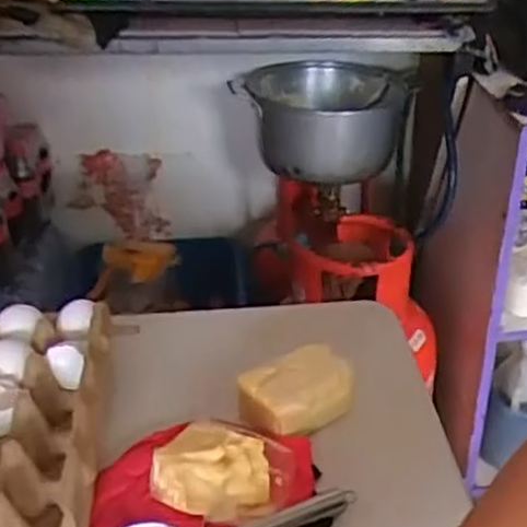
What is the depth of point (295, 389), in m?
0.626
